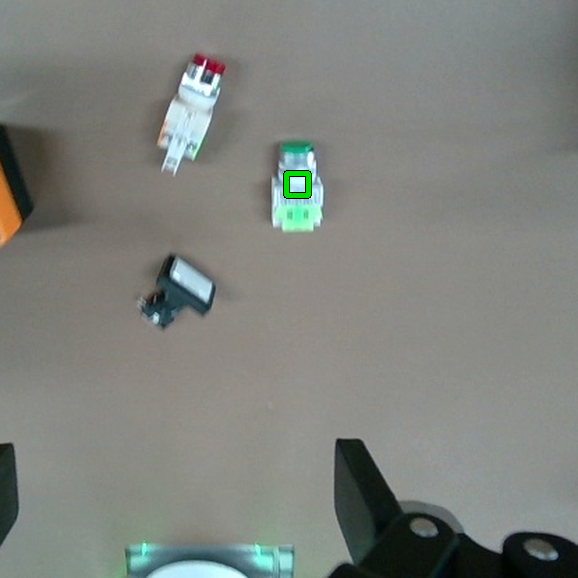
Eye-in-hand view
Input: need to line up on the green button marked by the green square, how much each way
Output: 7.3cm right and 8.9cm up.
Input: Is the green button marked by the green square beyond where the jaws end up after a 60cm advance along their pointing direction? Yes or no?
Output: no
